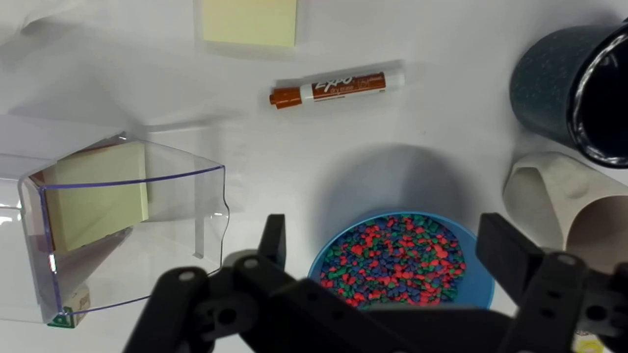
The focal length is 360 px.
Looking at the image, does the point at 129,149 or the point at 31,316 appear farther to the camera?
the point at 129,149

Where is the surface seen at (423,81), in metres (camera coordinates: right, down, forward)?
(0.096, -0.088, 0.323)

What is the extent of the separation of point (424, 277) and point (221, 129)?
24.4 cm

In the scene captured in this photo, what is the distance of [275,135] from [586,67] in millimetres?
242

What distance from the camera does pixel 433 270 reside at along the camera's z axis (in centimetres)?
35.0

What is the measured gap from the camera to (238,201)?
1.206 feet

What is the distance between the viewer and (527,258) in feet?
0.412

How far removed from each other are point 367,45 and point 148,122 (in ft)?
0.696

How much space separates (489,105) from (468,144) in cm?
4.0

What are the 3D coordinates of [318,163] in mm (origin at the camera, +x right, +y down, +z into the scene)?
(2, -15, 352)

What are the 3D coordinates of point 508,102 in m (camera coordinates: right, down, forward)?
(0.176, -0.070, 0.331)

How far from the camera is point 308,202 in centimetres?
36.8

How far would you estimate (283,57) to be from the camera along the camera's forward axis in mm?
316

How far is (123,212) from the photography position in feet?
1.078

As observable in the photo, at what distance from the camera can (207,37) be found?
30.4 centimetres

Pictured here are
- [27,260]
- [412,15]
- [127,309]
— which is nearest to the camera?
[27,260]

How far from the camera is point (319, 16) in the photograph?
0.304 metres

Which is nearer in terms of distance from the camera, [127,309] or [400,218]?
[400,218]

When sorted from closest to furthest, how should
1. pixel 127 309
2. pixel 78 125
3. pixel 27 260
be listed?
pixel 27 260 < pixel 78 125 < pixel 127 309

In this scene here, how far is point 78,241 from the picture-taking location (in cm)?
28.8

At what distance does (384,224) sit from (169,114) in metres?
0.224

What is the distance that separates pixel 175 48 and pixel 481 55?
26.8 cm

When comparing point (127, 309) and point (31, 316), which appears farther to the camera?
point (127, 309)
